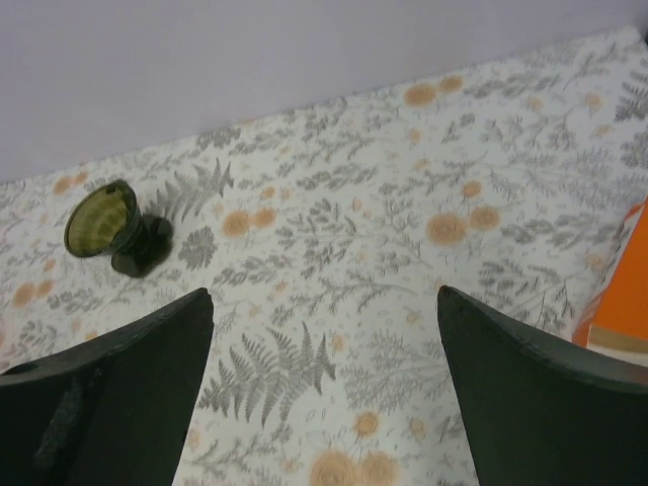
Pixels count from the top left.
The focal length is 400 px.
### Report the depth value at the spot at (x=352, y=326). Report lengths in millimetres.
406

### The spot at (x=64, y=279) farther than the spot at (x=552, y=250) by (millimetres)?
198

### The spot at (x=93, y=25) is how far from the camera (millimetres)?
466

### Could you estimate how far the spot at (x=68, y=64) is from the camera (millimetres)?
513

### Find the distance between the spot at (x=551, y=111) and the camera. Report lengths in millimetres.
443

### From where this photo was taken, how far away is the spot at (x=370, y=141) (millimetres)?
508

